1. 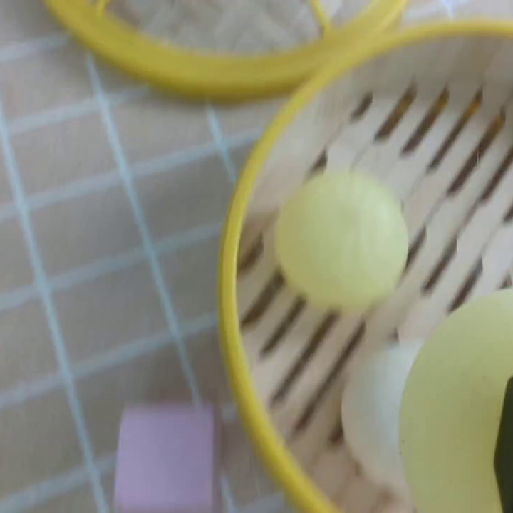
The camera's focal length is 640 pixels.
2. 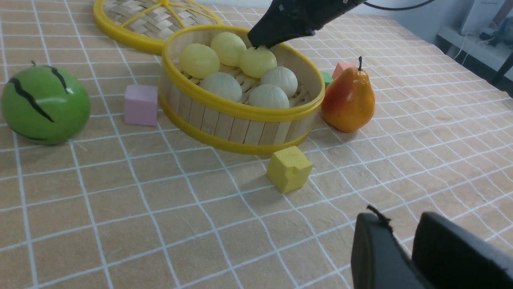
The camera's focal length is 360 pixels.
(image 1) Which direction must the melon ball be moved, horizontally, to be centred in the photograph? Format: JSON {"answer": "left"}
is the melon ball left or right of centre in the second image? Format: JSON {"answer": "left"}
